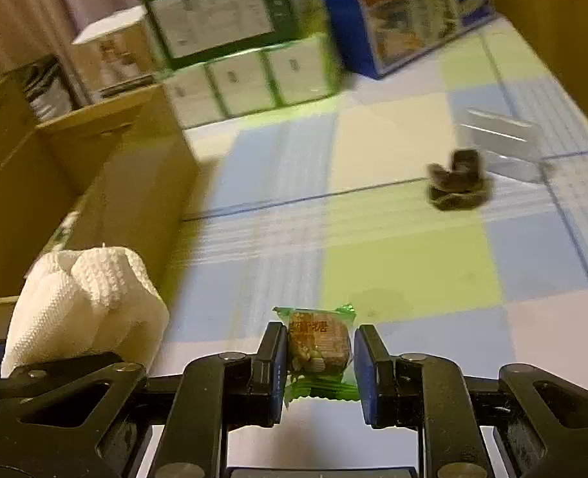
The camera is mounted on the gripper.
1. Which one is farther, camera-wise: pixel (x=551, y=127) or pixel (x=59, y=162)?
Pixel (x=59, y=162).
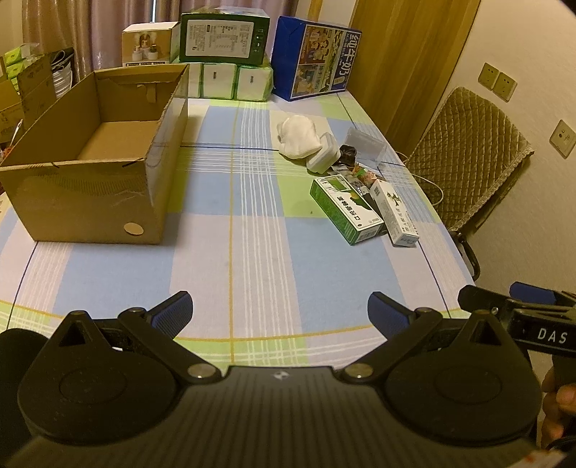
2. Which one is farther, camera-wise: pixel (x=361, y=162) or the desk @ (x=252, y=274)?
Pixel (x=361, y=162).
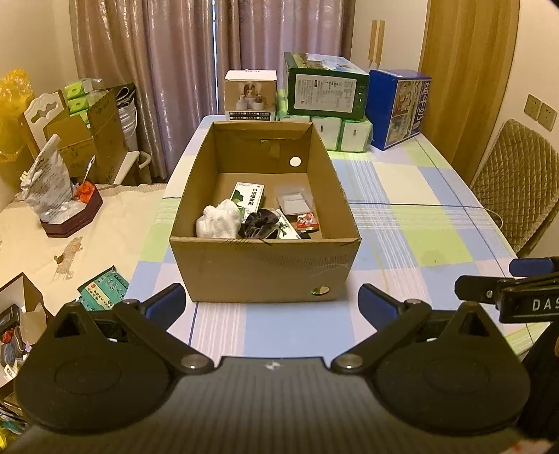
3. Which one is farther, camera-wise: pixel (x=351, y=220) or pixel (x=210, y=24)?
Pixel (x=210, y=24).
